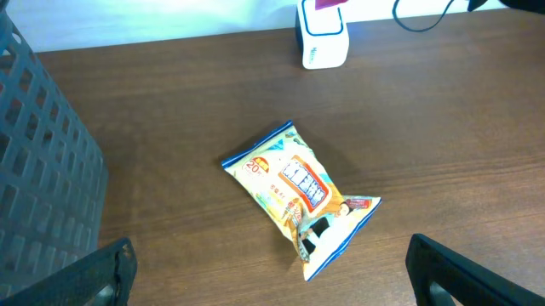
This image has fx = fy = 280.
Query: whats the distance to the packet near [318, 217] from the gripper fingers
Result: 27.6 cm
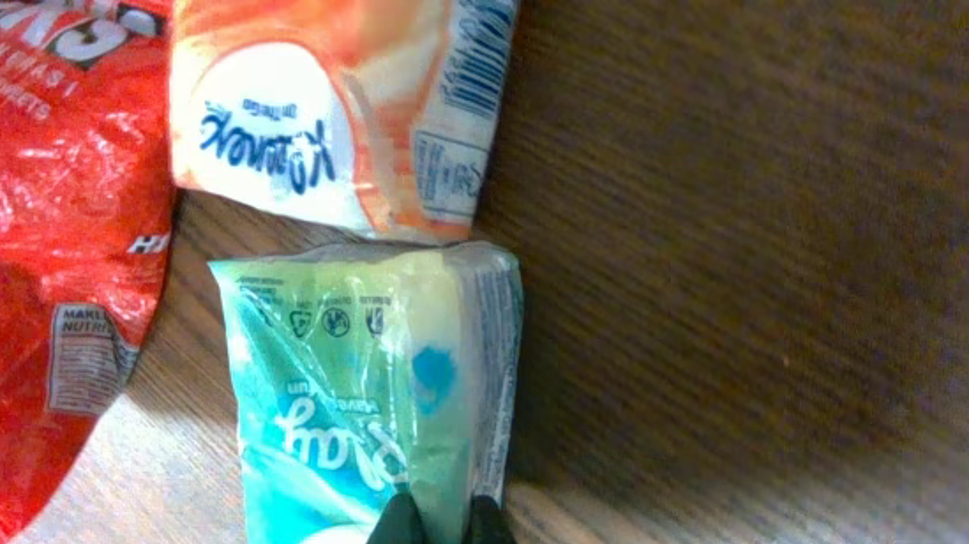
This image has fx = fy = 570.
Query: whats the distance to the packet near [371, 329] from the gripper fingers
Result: 3.6 cm
